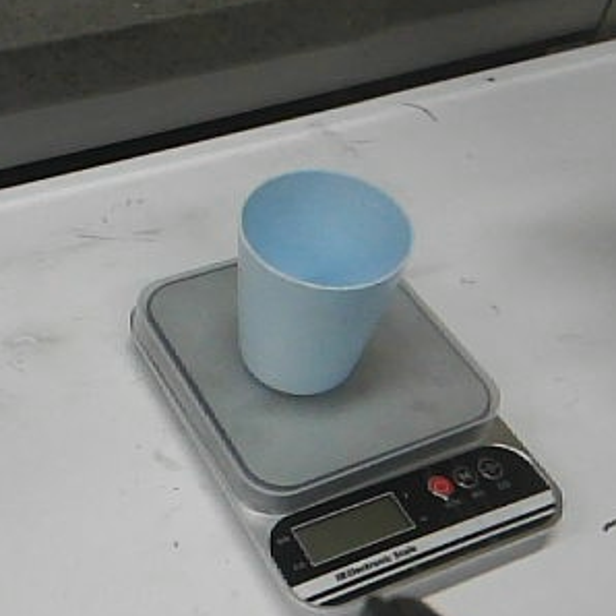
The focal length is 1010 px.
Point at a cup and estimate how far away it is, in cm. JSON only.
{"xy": [327, 238], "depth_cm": 46.9}
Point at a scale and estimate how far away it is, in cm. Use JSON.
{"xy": [385, 482], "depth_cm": 47.2}
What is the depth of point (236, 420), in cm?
47.0
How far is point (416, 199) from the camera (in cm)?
64.5
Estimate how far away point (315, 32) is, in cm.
63.8
